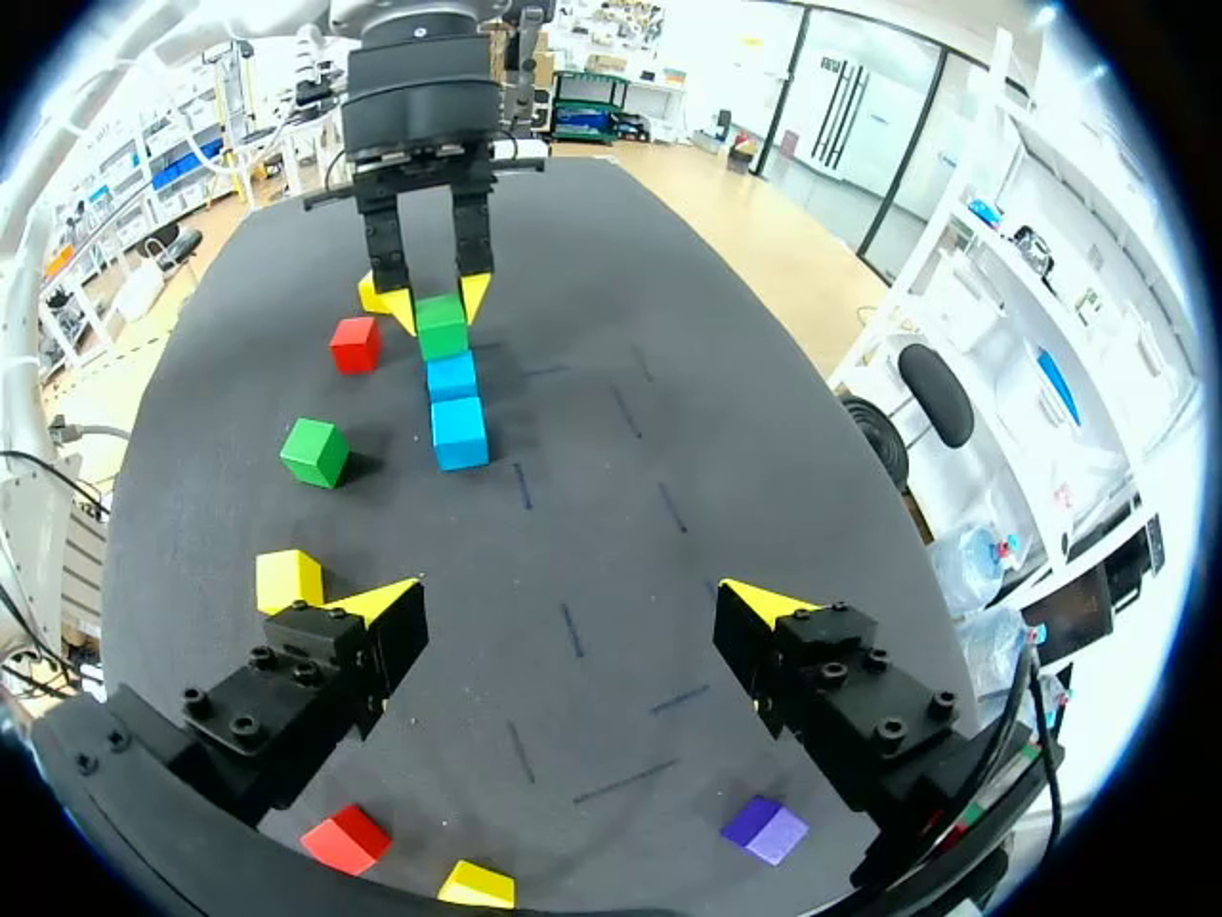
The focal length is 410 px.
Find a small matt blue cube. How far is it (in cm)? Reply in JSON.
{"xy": [461, 438], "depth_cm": 21.6}
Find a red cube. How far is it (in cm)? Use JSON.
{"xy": [358, 342], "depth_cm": 24.7}
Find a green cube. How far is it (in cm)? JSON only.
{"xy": [316, 447], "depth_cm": 19.8}
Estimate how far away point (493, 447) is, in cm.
24.9
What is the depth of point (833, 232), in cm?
270.4
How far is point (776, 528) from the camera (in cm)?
24.3
